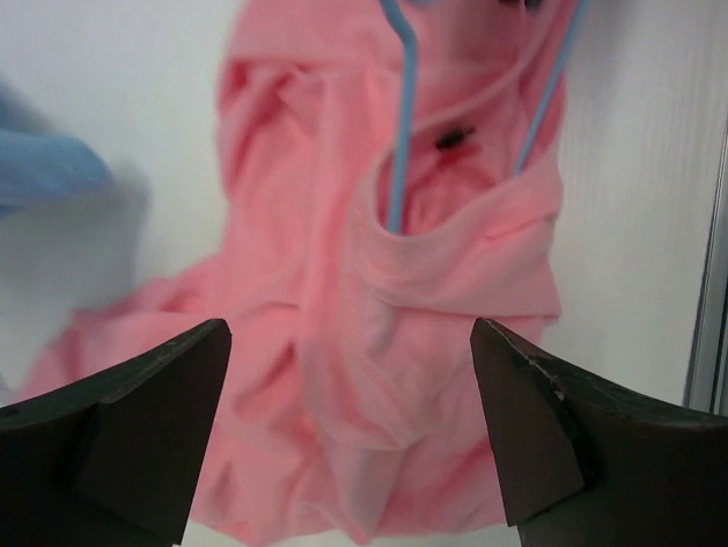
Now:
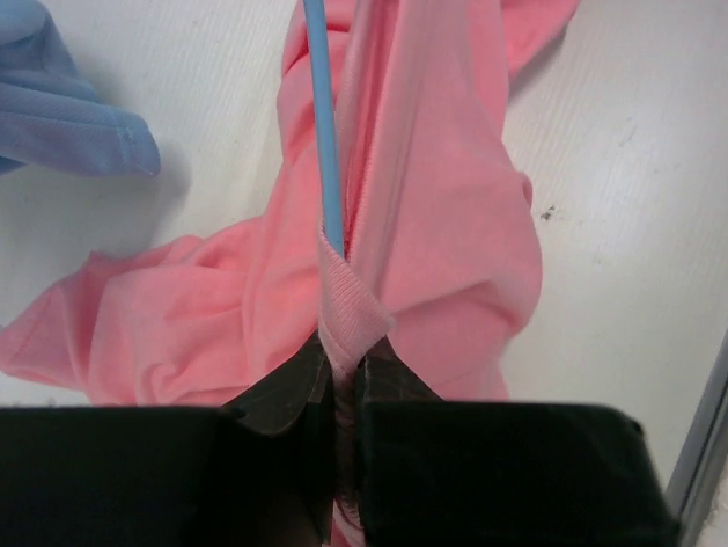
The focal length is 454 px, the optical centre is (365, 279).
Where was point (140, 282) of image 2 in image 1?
[110, 329]
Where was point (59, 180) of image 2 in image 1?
[33, 251]
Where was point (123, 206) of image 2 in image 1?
[92, 262]
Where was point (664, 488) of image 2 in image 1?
on the gripper
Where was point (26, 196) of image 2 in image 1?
[9, 272]
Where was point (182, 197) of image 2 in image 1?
[141, 241]
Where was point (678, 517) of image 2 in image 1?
on the gripper
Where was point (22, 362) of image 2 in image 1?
hidden
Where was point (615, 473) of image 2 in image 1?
on the gripper
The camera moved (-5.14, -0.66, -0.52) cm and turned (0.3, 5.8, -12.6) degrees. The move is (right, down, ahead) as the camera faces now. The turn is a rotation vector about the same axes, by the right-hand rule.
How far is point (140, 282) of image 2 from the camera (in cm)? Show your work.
Same point in image 1: (110, 329)
Lens distortion: small
With the camera's turn undone = (110, 329) rotated by (-0.3, -5.8, 12.6) degrees = (40, 269)
Shift in x = 40 - 140 = -100 px
Pixels from centre = 40 - 365 = -325 px
Depth = (focal length * move right - pixels from centre * move ahead) / shift = (454 * (-5.14) - (-325) * (-0.52)) / (-100) = (-2333.56 - 169) / (-100) = -2502.56 / (-100) = 25.0 cm
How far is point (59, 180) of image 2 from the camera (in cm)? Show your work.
Same point in image 1: (33, 251)
Lens distortion: small
With the camera's turn undone = (33, 251) rotated by (-0.3, -5.8, 12.6) degrees = (-27, 168)
Shift in x = -27 - 59 = -86 px
Pixels from centre = -27 - 365 = -392 px
Depth = (focal length * move right - pixels from centre * move ahead) / shift = (454 * (-5.14) - (-392) * (-0.52)) / (-86) = (-2333.56 - 203.84) / (-86) = -2537.4 / (-86) = 29.5 cm
